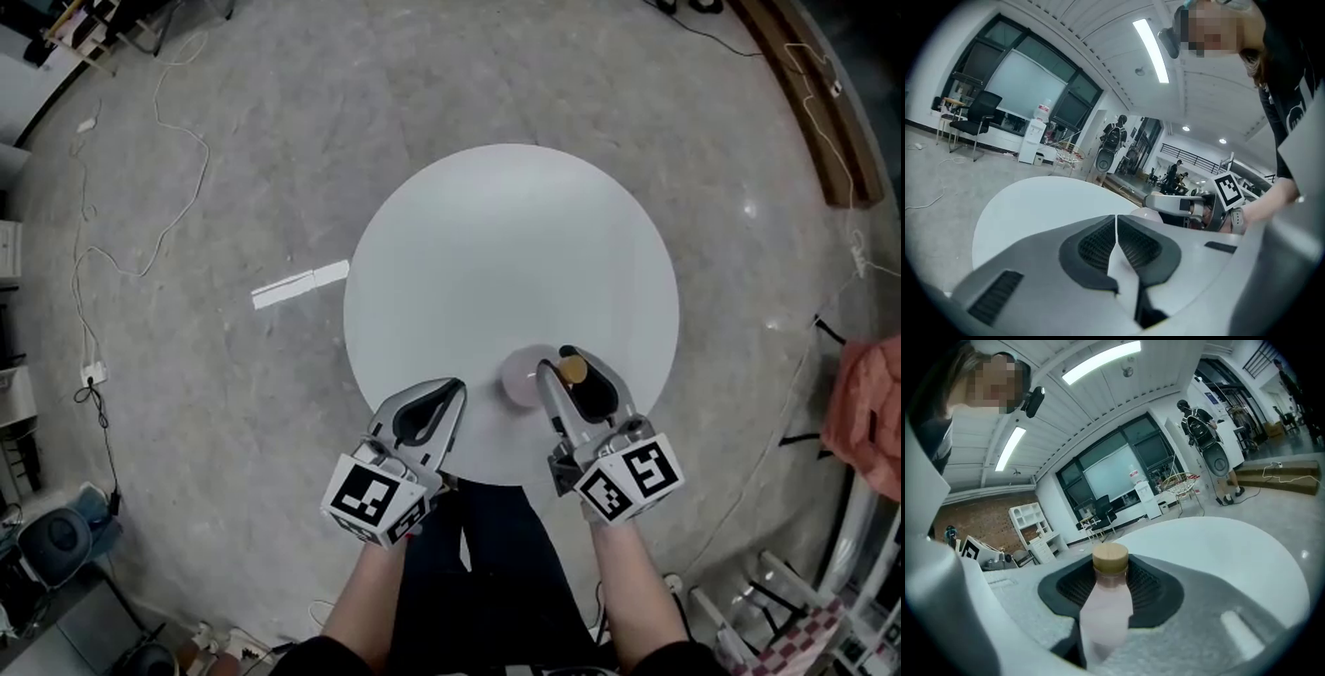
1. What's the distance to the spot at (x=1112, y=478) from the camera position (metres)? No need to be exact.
Approximately 2.8 m.
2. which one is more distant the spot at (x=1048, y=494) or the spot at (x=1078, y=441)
The spot at (x=1048, y=494).
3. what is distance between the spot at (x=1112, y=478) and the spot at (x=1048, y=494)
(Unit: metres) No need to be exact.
Approximately 2.3 m.
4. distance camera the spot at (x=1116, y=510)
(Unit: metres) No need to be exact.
Approximately 3.0 m.
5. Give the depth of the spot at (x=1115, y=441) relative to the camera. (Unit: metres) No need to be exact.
Approximately 2.6 m.
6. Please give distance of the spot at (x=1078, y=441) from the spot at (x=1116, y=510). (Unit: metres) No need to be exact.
Approximately 2.3 m.
